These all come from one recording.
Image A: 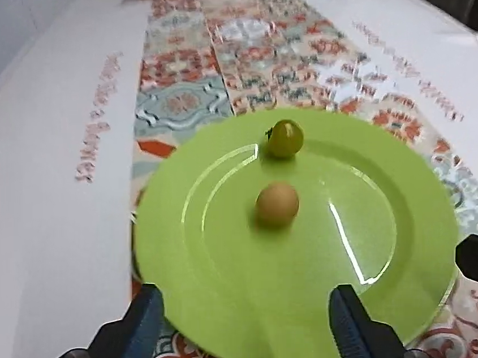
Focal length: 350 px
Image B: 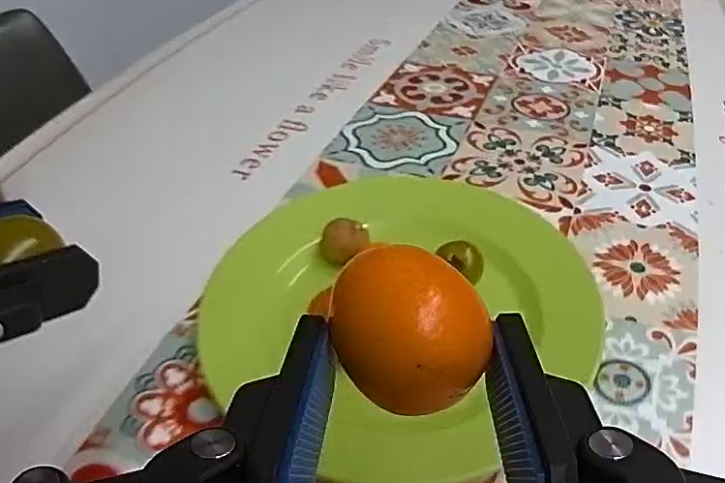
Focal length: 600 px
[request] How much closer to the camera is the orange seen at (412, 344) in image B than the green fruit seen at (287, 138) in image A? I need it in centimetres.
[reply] 16.1
